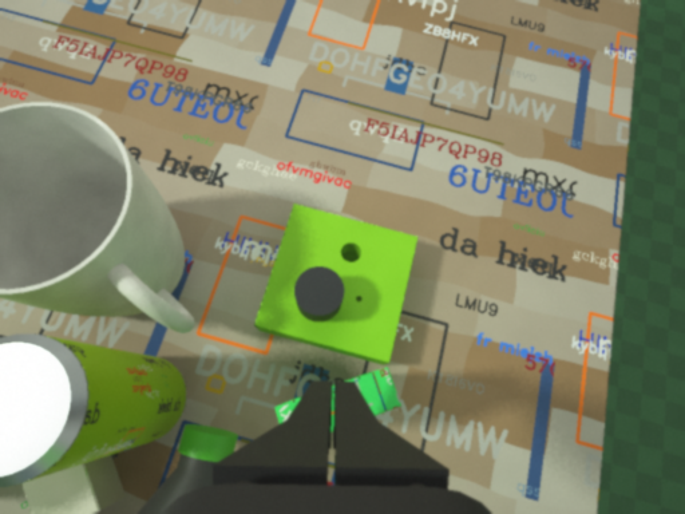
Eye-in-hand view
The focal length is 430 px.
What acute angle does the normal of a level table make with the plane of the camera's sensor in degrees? 73
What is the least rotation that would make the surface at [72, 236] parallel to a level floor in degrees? 79
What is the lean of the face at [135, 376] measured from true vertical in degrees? 0
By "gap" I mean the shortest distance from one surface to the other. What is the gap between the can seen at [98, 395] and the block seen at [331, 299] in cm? 6
